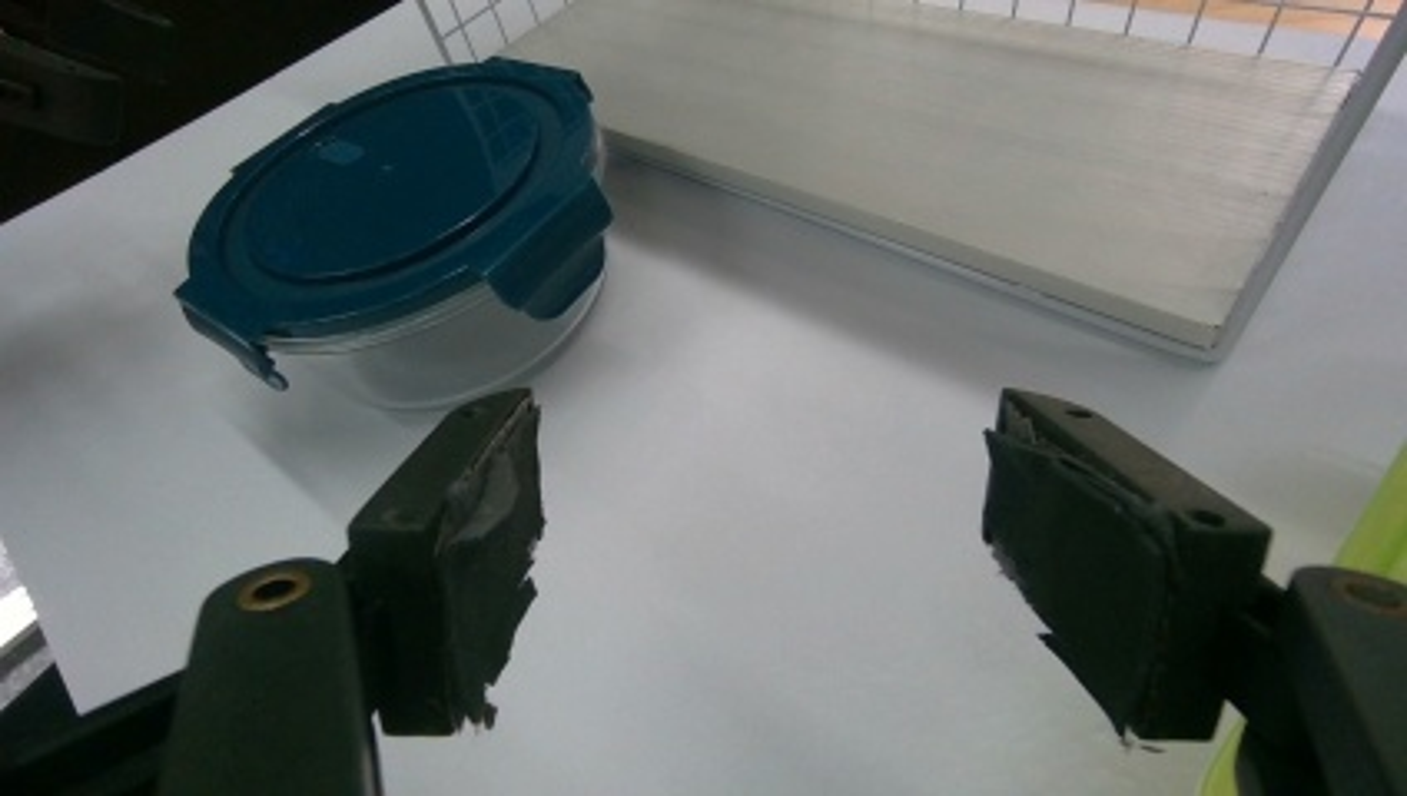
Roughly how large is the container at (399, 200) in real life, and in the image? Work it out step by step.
Real span ≈ 14.2 cm
Opposite edges: (181, 285), (608, 205)
Apparent span = √((608 - 181)² + (285 - 205)²) = 434 px
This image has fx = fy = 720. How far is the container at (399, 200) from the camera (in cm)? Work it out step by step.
Depth = focal length · real span / apparent span = 720 · 14.2 / 434 = 23.6 cm
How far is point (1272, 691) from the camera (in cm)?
6.5
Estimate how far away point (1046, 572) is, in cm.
8.8
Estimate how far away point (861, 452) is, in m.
0.23
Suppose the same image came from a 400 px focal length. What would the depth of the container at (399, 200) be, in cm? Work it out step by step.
Depth = focal length · real span / apparent span = 400 · 14.2 / 434 = 13.1 cm
